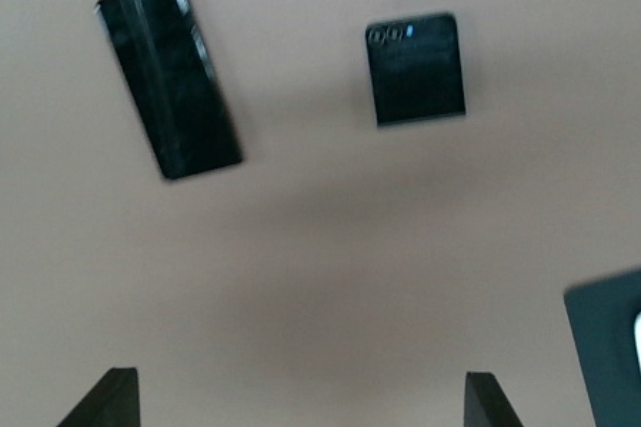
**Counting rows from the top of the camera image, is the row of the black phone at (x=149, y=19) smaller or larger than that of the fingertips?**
smaller

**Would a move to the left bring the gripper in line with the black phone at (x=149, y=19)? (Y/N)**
Y

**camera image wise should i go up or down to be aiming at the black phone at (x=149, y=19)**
up

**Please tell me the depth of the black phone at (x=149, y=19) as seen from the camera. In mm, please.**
428

